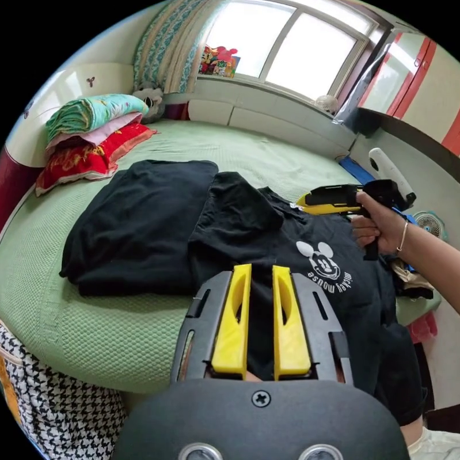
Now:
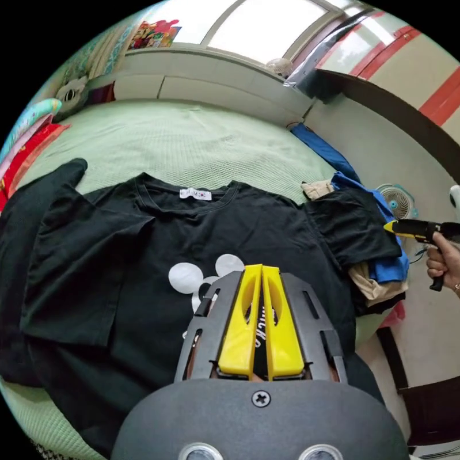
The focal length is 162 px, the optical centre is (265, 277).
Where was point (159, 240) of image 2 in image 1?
[288, 227]
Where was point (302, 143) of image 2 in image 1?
[348, 173]
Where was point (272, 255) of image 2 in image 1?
[346, 248]
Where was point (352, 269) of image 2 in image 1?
[393, 263]
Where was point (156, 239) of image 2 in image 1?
[286, 226]
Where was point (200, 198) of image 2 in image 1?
[302, 210]
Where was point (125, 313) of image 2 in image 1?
[276, 257]
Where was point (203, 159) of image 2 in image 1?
[295, 185]
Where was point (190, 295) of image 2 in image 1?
[309, 257]
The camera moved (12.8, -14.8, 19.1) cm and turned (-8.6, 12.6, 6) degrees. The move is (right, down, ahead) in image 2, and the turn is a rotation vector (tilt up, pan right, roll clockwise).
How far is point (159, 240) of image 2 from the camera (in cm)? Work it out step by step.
Match in image 1: (288, 227)
Lens distortion: too large to triangulate
Depth ≈ 23.5 cm
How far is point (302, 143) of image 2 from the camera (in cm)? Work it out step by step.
Match in image 1: (348, 173)
Lens distortion: too large to triangulate
Depth ≈ 113.4 cm
